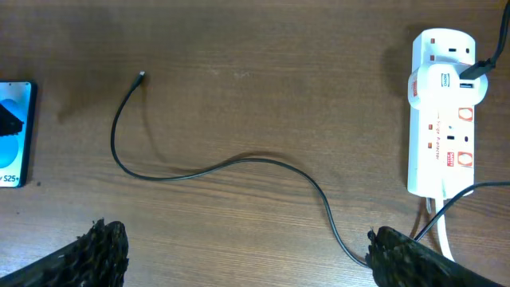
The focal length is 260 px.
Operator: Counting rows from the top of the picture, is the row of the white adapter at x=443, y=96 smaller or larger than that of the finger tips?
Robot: smaller
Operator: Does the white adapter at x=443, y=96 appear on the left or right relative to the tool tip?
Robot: right
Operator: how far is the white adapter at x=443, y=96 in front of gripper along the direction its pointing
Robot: 8 in
